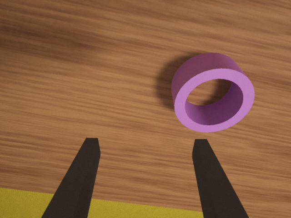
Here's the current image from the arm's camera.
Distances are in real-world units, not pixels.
Distance from the point at x=89, y=15 to the point at x=221, y=151? -> 0.331m
In this picture, how far from the camera is the point at x=88, y=17? -> 0.257m
Give me the depth of the point at x=128, y=205. -> 2.081m
What's the range from the camera to the point at x=104, y=210? -> 2.134m
For this image, determine the depth of the point at x=171, y=132. -> 0.375m
How far is the point at x=128, y=205 to the point at x=205, y=25? -> 2.127m
